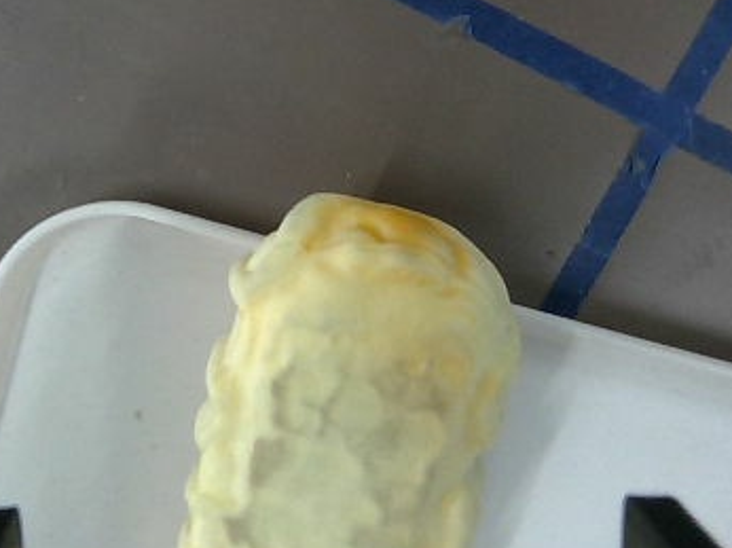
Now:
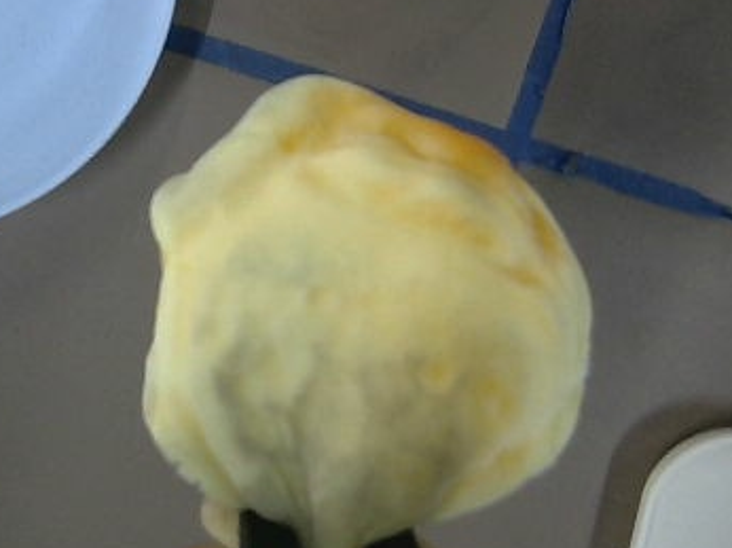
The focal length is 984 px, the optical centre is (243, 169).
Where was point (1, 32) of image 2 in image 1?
out of view
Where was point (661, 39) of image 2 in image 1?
out of view
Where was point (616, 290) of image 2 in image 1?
out of view
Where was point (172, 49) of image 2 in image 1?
out of view
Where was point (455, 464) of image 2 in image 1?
moved
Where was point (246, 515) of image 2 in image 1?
on the gripper
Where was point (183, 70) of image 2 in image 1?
out of view
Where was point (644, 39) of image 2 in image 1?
out of view
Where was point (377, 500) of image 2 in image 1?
on the gripper
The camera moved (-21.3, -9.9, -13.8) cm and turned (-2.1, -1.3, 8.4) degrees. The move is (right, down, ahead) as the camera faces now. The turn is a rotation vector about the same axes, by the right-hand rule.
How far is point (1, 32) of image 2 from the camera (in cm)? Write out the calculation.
Same point in image 1: out of view, so can't triangulate
Depth: about 35.7 cm
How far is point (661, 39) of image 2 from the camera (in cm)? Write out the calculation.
Same point in image 1: out of view, so can't triangulate
Depth: about 36.2 cm
